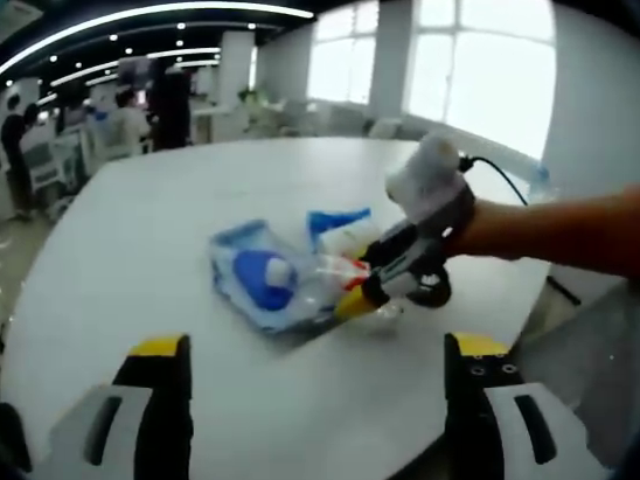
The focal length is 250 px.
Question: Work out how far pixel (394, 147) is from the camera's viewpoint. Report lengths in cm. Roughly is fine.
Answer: 129 centimeters

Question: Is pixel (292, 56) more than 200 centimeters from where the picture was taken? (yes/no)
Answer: yes

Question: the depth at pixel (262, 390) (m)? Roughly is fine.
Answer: 0.20 meters

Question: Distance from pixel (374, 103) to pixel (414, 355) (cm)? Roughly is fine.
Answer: 341 centimeters

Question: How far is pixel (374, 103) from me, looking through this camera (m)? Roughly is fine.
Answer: 2.94 meters

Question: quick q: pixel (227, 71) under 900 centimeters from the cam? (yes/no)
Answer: yes

